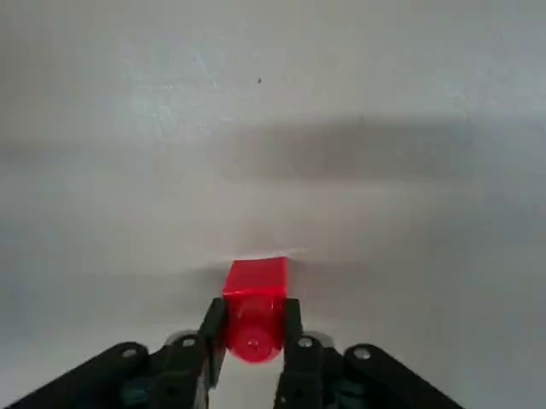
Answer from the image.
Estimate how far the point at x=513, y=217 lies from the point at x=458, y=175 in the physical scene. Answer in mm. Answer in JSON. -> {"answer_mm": 39}
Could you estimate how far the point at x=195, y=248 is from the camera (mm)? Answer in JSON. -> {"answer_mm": 187}
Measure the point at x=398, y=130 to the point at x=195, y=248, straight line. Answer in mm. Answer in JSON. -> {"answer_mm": 125}
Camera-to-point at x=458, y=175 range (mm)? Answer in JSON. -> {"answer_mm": 171}
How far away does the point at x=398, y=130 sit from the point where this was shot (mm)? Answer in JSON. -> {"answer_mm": 167}
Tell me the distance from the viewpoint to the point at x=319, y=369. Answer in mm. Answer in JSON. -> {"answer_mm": 93}
